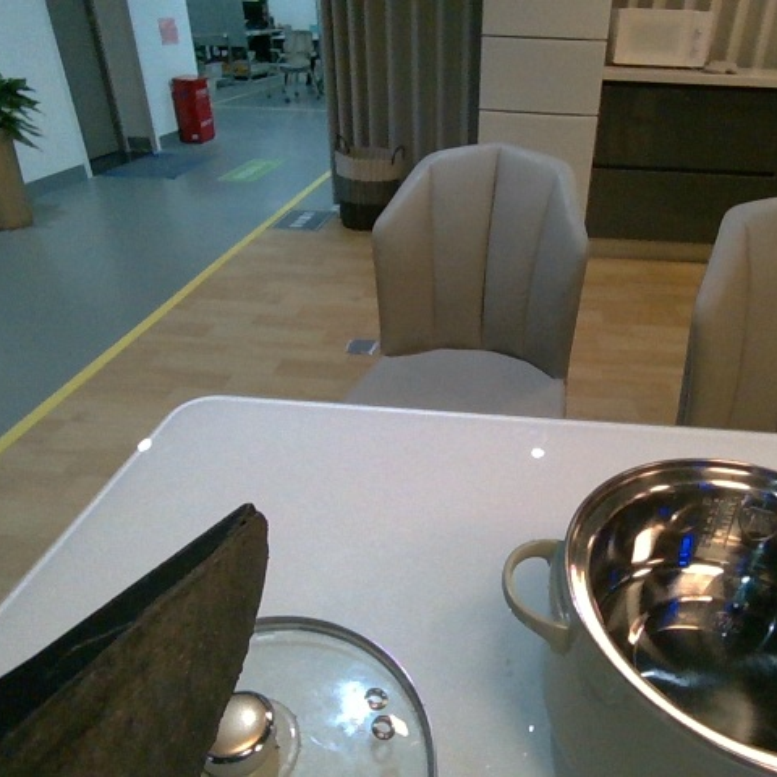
Find: distance between gripper tips and the pot at (683, 672). I need it in centimeters. Leave out the unit. 40.2
is the gripper right of the lid at (348, 708) yes
what is distance of the lid at (348, 708) to the camera
I need it in centimeters. Leave out the unit. 45.2
Vertically, in the tool's frame, how far is it from the tool tip's line to the lid at (348, 708)? I need it in centimeters. down 34.5
